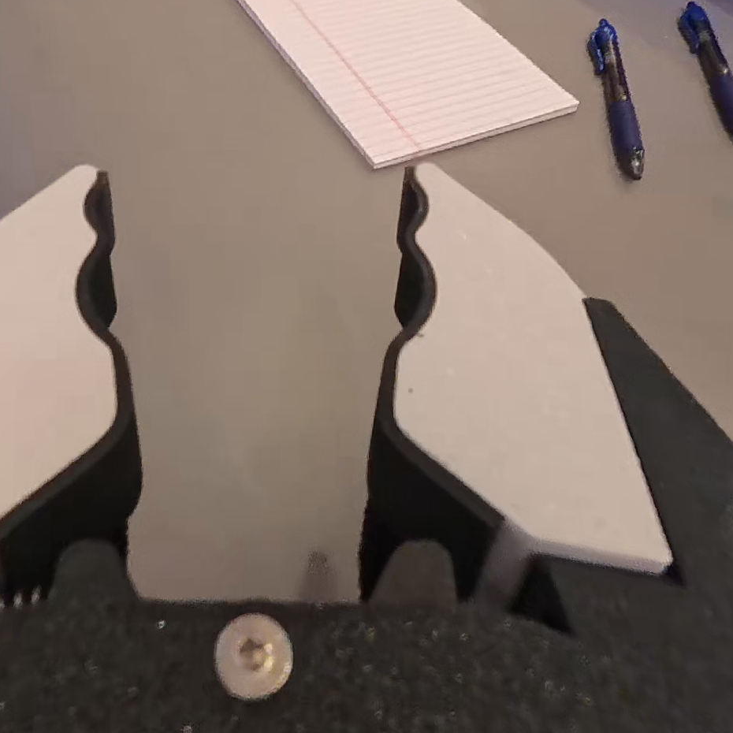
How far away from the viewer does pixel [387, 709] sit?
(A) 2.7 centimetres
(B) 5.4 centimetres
(B)

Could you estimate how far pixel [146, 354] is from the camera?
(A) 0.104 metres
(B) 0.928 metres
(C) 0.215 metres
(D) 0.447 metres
(C)

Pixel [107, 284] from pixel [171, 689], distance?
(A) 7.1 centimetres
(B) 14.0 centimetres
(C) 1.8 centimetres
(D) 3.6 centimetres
(A)

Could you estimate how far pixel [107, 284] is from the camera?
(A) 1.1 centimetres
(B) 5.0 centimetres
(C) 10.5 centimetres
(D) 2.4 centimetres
(C)

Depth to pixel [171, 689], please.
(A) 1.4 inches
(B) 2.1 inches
(B)

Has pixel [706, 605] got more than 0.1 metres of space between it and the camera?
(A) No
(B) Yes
(A)

